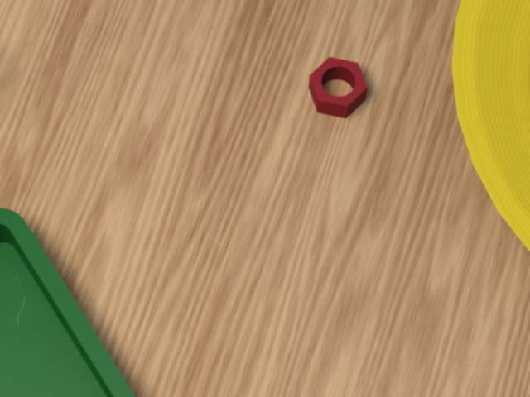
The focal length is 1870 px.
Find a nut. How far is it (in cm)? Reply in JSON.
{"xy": [339, 73], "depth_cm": 70.8}
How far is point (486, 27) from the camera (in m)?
0.704
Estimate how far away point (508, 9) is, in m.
0.710
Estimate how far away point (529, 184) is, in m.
0.678
